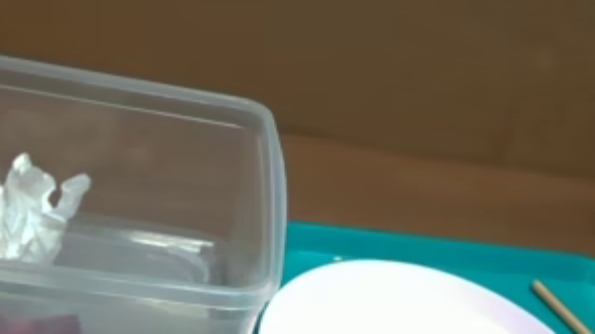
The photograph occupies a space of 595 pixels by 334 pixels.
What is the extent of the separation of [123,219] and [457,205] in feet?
0.96

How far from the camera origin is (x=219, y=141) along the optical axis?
382 millimetres

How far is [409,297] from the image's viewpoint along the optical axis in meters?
0.40

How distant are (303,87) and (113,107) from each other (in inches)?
10.43

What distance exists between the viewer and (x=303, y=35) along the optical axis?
0.59m

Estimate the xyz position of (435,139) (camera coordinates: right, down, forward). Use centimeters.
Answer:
(13.4, -2.6, 64.6)

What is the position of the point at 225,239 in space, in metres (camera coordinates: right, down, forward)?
(-0.045, 0.045, 0.402)

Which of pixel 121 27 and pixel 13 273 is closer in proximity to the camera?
pixel 13 273

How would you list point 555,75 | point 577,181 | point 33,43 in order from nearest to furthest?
point 33,43 → point 555,75 → point 577,181

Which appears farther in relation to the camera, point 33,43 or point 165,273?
point 33,43

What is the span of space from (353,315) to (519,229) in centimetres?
23.4

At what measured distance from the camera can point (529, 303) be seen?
44.3cm

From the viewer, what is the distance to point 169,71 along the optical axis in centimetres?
59.3

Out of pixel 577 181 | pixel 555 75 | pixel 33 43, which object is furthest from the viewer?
pixel 577 181

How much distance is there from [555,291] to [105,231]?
31.5cm

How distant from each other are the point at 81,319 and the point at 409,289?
229mm

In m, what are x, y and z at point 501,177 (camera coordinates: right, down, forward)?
(0.197, 0.011, 0.641)

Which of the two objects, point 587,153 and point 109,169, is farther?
point 587,153

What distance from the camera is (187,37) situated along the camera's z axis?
0.58 metres

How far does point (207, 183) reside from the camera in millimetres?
395

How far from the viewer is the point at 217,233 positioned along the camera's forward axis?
0.41 metres

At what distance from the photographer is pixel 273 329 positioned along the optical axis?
1.095ft

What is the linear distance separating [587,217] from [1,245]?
19.70 inches
